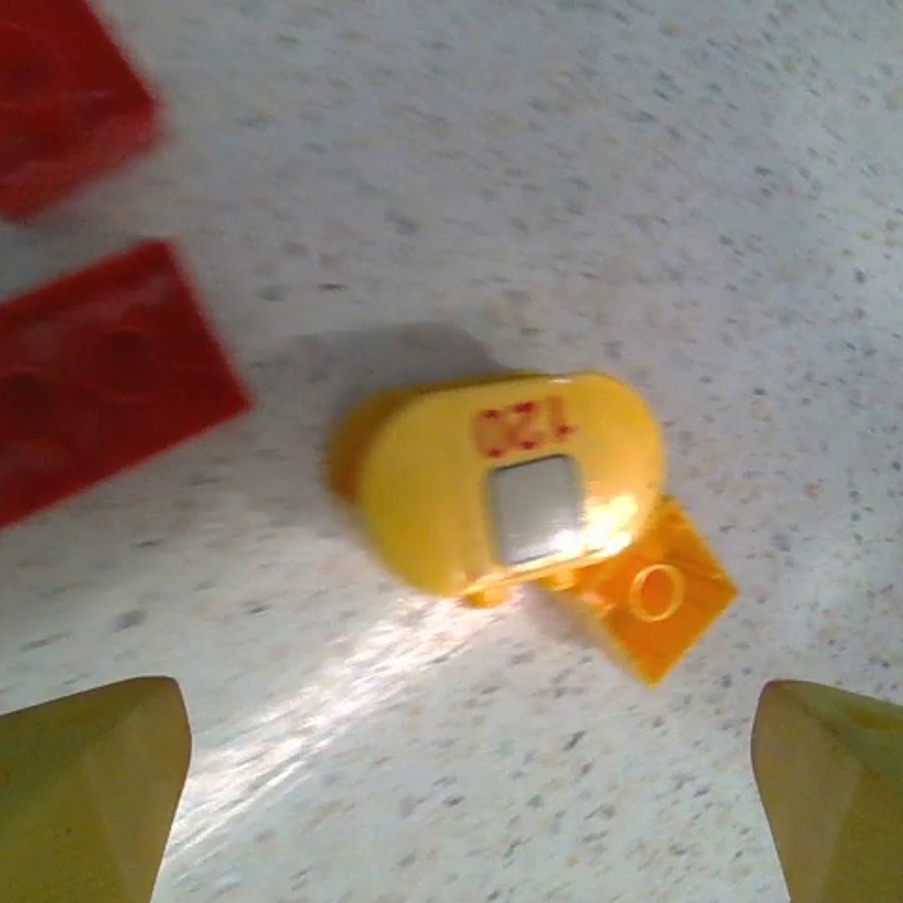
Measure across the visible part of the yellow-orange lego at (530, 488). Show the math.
Physical size ≈ 9.0 cm
Opposite edges: (351, 415), (718, 566)
Apparent size = √((718 - 351)² + (566 - 415)²) = 397 px
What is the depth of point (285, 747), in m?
0.158
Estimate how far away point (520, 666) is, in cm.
17.7
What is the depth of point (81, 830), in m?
0.070
